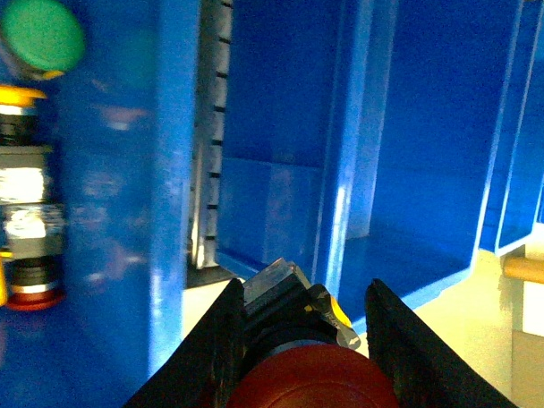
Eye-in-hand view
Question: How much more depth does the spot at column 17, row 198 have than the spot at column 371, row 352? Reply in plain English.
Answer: Along the optical axis, the spot at column 17, row 198 is offset behind the spot at column 371, row 352 by 0.148 metres.

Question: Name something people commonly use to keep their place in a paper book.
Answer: A bookmark

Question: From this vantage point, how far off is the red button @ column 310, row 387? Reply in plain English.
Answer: The red button @ column 310, row 387 has a depth from the camera of 0.063 metres.

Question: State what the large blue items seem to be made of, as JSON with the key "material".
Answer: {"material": "plastic"}

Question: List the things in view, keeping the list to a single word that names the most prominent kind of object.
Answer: Bins

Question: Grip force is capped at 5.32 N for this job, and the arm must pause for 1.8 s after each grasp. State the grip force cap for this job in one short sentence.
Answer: The grip force is capped at 5.32 N.

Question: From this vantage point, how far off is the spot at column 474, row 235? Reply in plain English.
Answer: The estimated depth of the spot at column 474, row 235 from the camera is 0.490 metres.

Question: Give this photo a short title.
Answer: Gripper Over Blue Bins

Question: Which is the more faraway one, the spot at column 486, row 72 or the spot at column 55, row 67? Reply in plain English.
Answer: Of the spot at column 486, row 72 and the spot at column 55, row 67, the more distant from the viewpoint is the spot at column 486, row 72.

